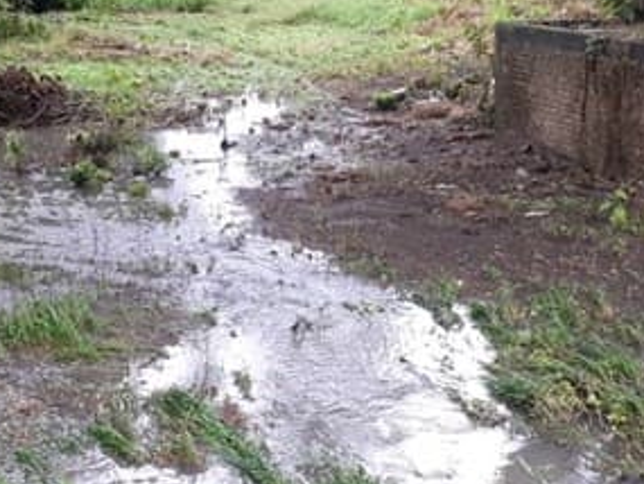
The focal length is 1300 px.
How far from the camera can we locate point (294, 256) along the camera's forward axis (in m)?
7.63

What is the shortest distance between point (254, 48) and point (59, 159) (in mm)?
8952

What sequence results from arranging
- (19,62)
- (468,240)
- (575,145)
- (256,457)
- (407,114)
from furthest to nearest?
(19,62) > (407,114) > (575,145) > (468,240) > (256,457)

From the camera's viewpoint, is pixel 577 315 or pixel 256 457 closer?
pixel 256 457

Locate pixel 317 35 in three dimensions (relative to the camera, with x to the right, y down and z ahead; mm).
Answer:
(-79, -3455, 21526)

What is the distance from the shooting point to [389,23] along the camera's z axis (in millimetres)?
20985

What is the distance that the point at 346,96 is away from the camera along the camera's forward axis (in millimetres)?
14565

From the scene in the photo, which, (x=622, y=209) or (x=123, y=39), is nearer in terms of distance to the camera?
(x=622, y=209)

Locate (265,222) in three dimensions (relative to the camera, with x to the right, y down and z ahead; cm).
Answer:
(-37, -13, 851)

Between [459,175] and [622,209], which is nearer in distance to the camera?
[622,209]

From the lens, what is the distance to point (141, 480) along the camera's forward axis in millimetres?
4590

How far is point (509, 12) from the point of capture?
59.7 feet

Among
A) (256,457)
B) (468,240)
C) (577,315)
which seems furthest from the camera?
(468,240)

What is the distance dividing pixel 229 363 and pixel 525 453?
1.51m

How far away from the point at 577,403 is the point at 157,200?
475 centimetres

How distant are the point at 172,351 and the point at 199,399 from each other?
0.74 metres

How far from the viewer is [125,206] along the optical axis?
9.10 m

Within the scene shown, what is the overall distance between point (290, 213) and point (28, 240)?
1.76m

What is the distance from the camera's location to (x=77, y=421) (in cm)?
507

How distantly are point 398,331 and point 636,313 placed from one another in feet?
3.67

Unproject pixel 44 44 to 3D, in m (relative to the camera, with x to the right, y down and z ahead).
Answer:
(-4.39, -3.12, 20.21)

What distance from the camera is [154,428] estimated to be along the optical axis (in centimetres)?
503

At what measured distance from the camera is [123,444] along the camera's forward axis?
4.81 metres
